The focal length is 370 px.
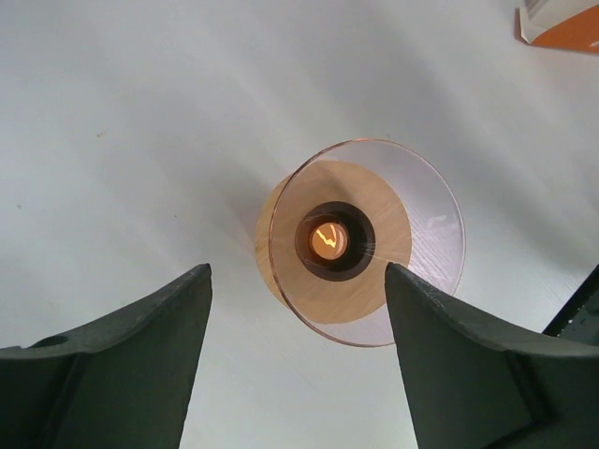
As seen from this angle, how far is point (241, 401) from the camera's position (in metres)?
0.389

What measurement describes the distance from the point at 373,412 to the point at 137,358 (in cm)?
39.6

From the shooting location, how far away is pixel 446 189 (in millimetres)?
210

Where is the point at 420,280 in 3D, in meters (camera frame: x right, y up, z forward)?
(0.040, -0.018, 0.123)

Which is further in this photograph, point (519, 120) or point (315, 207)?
point (519, 120)

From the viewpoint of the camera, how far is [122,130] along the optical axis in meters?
0.379

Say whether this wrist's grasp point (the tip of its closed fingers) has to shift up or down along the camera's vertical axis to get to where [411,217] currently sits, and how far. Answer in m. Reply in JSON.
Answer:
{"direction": "up", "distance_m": 0.025}

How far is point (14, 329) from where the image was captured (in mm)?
354

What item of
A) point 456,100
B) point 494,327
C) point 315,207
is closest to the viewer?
point 494,327

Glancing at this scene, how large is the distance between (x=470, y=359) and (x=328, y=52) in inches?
16.34

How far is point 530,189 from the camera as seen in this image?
18.16 inches

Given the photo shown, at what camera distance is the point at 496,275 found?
1.469 feet

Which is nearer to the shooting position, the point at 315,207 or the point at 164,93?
the point at 315,207

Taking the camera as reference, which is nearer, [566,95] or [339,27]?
[339,27]

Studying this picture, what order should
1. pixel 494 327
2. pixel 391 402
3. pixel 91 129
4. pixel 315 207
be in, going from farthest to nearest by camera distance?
pixel 391 402, pixel 91 129, pixel 315 207, pixel 494 327

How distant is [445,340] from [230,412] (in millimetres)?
359

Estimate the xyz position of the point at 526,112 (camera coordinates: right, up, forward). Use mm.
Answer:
(287, 147, 465)

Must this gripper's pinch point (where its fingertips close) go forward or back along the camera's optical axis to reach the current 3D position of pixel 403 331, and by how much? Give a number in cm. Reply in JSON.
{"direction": "back", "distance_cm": 2.4}

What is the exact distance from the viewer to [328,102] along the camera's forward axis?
419 millimetres

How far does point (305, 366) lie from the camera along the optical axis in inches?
15.83

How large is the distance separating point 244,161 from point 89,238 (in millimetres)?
177

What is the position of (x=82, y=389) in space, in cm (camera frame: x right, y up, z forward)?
(-3.8, -2.8, 6.2)

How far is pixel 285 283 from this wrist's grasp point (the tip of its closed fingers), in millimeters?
114

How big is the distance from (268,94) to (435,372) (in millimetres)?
371

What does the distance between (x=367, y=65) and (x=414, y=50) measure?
0.065 metres

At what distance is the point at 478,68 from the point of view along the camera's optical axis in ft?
1.494

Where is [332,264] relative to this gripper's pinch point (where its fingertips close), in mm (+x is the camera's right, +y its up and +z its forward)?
(24, -10, 125)
